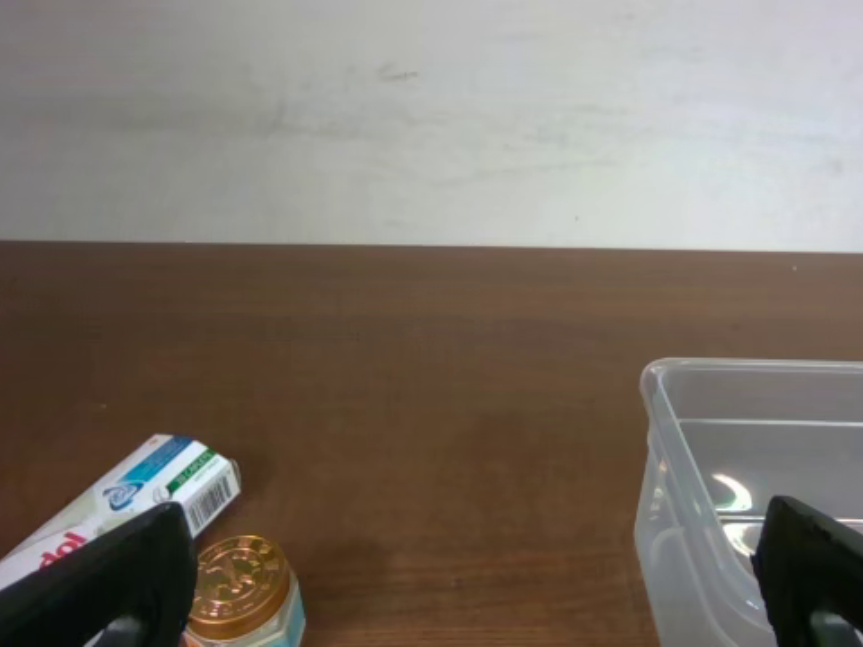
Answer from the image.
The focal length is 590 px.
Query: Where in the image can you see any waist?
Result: Not visible
Query: Locate any box and estimate the distance from the camera (centimeters).
Result: (119, 504), 27.0 centimetres
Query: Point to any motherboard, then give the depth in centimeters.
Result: Motherboard not visible
